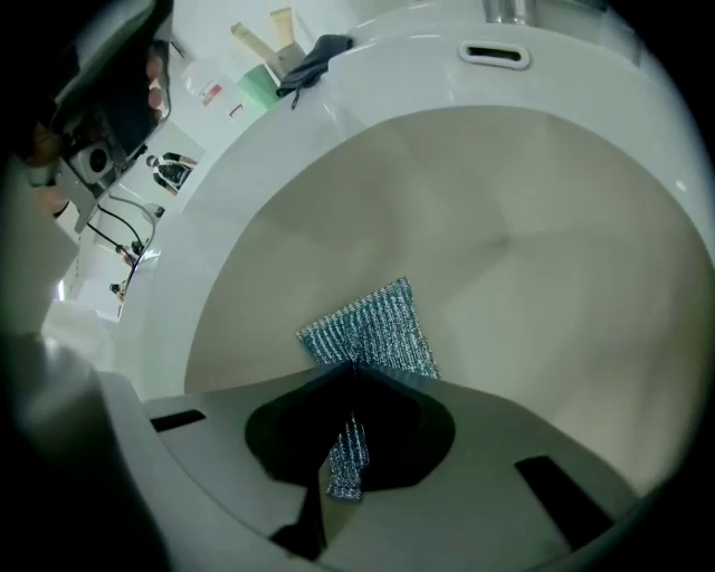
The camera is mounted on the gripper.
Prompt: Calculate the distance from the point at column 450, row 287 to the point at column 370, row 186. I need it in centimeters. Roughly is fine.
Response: 10 cm

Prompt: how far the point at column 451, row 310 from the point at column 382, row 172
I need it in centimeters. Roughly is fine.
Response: 11 cm

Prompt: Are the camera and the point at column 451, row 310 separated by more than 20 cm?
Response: no

